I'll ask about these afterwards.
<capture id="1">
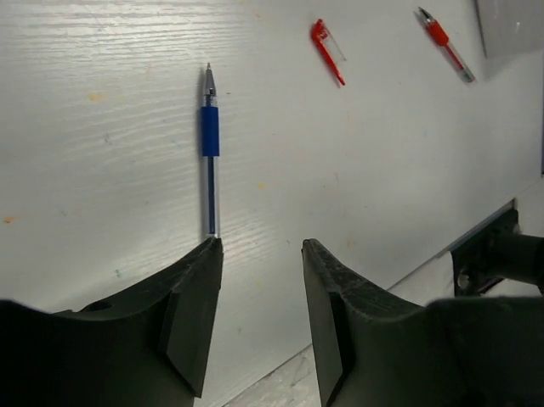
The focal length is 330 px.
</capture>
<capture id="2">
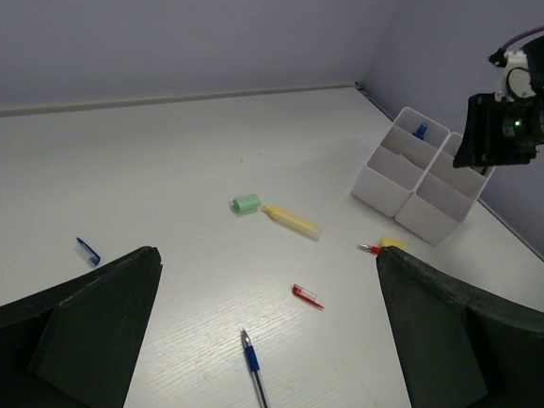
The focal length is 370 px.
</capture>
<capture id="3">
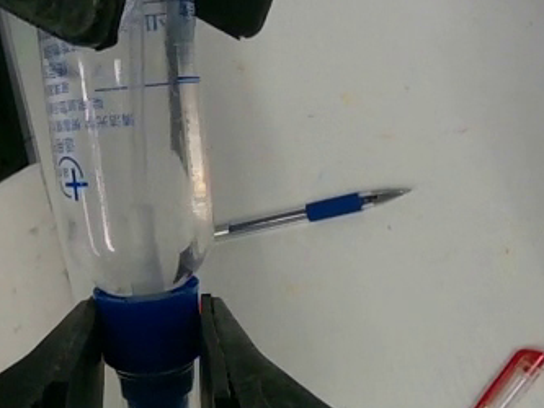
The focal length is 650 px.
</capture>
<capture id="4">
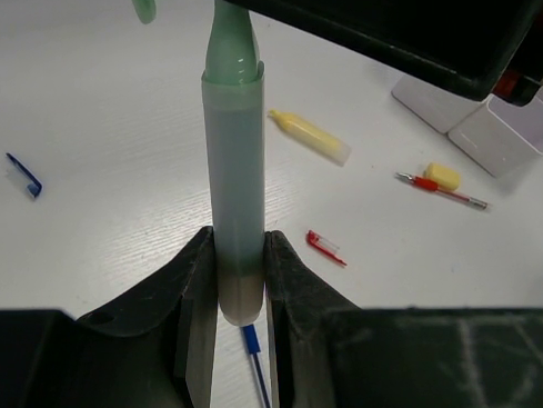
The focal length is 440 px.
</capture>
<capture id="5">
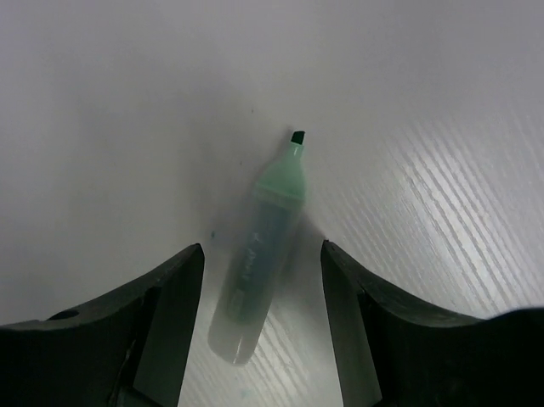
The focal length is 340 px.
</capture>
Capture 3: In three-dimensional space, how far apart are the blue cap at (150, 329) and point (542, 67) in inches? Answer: Best guess: 10.7 inches.
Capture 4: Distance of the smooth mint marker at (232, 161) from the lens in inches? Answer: Roughly 4.0 inches.
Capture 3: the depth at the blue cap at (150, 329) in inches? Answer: It's 5.0 inches away.
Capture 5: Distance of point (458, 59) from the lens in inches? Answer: Around 5.2 inches.
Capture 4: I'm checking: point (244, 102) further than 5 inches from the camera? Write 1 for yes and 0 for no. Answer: 0
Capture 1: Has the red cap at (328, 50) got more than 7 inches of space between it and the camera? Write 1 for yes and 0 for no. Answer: 1
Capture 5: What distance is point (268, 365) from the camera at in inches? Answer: 6.4 inches.
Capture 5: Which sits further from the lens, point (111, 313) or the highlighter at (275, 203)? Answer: The more distant is the highlighter at (275, 203).
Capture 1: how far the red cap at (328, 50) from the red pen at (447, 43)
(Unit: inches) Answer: My estimate is 6.8 inches.
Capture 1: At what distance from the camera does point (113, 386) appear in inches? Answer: 2.3 inches or so.
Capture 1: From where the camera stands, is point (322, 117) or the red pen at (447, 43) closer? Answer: Going with point (322, 117).
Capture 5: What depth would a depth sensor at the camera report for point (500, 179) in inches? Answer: The camera is 5.4 inches from point (500, 179).
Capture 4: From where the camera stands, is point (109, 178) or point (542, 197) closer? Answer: Should be point (109, 178).
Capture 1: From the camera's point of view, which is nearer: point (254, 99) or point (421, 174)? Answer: The closer one is point (254, 99).
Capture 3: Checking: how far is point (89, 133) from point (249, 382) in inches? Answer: It's about 2.2 inches.
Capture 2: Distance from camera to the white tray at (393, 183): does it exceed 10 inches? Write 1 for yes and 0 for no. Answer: 1
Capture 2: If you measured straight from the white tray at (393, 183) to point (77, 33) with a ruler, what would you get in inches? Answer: Around 22.5 inches, point to point.
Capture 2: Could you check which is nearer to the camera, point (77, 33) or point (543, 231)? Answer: point (77, 33)
